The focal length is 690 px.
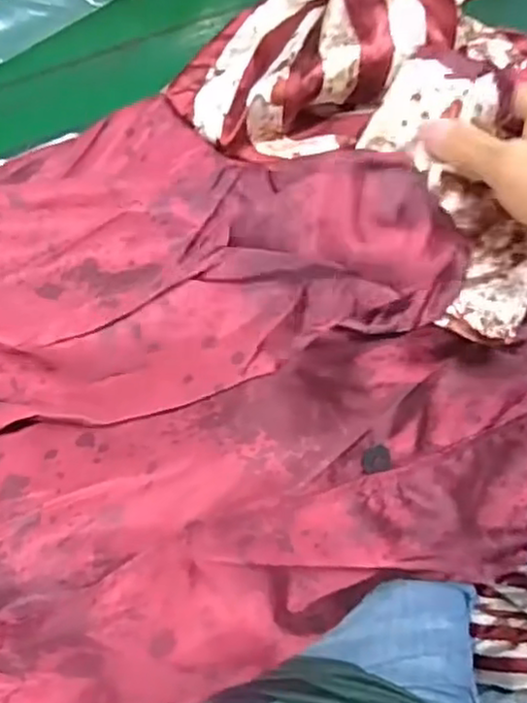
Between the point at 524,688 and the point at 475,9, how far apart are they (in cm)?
96.6

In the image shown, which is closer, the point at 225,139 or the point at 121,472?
the point at 121,472

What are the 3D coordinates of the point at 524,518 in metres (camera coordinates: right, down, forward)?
(0.158, 0.104, 0.451)

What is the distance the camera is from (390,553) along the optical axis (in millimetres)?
408

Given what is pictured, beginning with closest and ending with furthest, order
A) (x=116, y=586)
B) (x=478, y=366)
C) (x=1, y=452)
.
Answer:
1. (x=116, y=586)
2. (x=1, y=452)
3. (x=478, y=366)

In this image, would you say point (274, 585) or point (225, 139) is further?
point (225, 139)

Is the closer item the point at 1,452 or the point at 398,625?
the point at 1,452

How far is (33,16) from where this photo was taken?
0.474m

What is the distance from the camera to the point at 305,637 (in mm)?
398

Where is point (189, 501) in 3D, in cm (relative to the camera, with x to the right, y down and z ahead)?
(-4.2, 8.2, 37.0)

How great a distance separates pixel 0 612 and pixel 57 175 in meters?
0.270

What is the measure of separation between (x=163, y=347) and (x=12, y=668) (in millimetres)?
197

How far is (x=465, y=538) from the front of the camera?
437 mm

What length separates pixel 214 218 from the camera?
1.378 feet

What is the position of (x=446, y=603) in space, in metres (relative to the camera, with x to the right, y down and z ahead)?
(0.143, 0.202, 0.574)

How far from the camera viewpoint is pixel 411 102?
0.454m

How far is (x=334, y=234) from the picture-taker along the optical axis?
393 millimetres

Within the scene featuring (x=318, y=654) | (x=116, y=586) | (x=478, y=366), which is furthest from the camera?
(x=318, y=654)

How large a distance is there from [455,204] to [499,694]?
95.8cm

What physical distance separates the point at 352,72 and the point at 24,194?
21.5 centimetres

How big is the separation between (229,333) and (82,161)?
6.01 inches

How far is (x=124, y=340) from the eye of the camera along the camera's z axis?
1.310 ft

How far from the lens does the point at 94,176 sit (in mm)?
448
